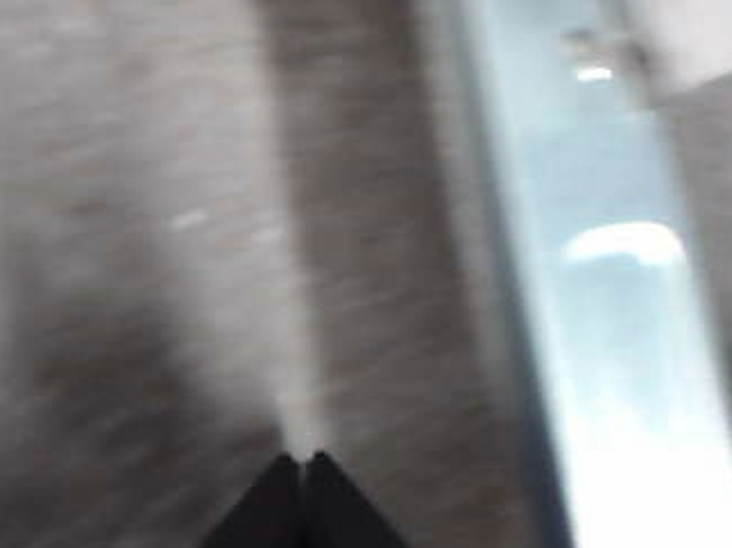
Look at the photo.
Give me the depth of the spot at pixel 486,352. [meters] around 0.160 meters
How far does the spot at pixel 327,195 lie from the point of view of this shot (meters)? around 0.145 meters
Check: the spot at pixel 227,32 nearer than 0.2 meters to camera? yes
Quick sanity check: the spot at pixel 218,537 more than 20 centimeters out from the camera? no
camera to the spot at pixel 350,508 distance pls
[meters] around 0.105 meters
